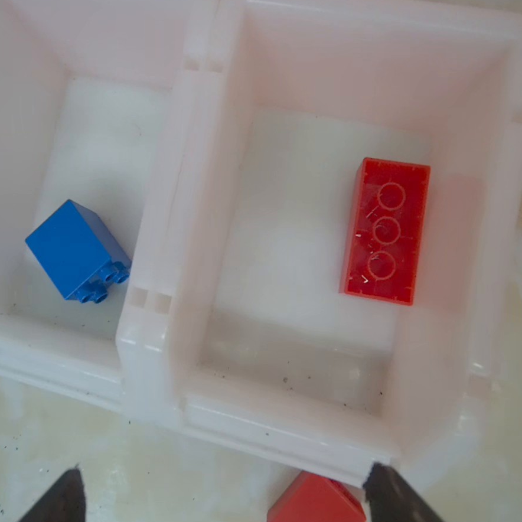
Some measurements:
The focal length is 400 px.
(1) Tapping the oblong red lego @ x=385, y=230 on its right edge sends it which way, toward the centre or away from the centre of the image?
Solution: toward the centre
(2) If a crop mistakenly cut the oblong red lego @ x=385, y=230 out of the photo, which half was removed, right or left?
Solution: right
